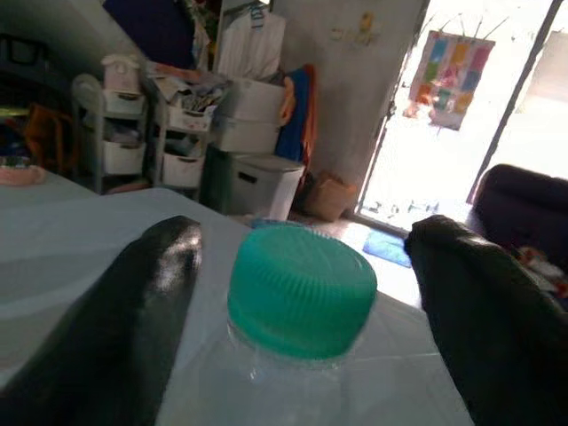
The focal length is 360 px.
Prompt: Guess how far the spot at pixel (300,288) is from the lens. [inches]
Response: 3.6 inches.

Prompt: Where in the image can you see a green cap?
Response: (302,288)

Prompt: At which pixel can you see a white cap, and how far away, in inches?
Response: There isn't a white cap in this view.

